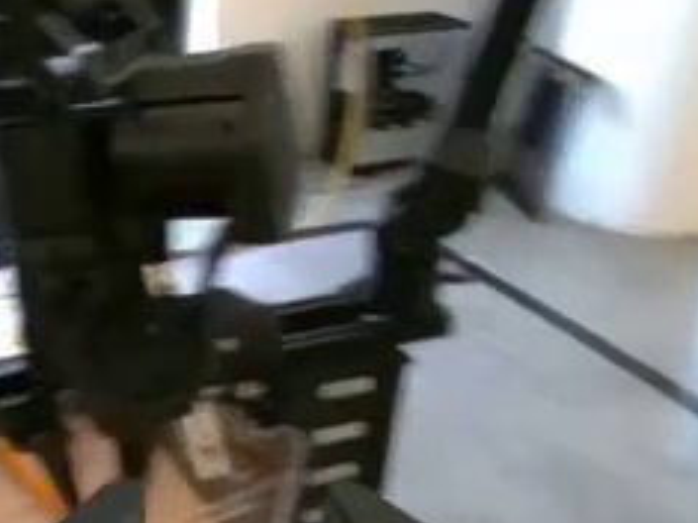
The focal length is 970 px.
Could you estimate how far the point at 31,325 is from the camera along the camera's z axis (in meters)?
0.393

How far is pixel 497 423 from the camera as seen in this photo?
2.387 meters

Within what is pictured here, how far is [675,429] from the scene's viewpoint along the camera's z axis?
2.454 metres

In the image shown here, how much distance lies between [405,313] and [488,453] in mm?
1505

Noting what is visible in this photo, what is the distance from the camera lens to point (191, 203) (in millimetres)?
383

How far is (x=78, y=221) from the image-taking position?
0.384 m

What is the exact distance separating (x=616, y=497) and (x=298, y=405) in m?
1.535

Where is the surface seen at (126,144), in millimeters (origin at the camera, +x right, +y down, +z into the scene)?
(-88, -46, 375)

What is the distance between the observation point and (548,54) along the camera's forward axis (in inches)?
149.07

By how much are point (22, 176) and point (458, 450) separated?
1968 millimetres

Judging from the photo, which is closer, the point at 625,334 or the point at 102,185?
the point at 102,185

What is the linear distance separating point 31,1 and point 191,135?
0.080 metres

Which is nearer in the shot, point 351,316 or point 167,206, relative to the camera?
point 167,206

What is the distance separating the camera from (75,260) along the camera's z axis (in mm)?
387

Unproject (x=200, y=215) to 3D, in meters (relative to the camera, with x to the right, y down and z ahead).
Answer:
(-0.060, -0.019, 0.386)

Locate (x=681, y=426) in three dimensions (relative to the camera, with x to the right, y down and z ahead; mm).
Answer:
(776, 401, 2472)

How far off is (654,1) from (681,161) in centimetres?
55.1

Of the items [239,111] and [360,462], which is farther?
[360,462]

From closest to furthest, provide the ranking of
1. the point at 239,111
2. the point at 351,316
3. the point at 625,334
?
1. the point at 239,111
2. the point at 351,316
3. the point at 625,334

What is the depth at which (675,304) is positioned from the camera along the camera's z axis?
312.7cm

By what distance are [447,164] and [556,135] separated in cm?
320.1

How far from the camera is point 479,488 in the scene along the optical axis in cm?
212.6

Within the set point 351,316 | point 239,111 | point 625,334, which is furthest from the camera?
point 625,334
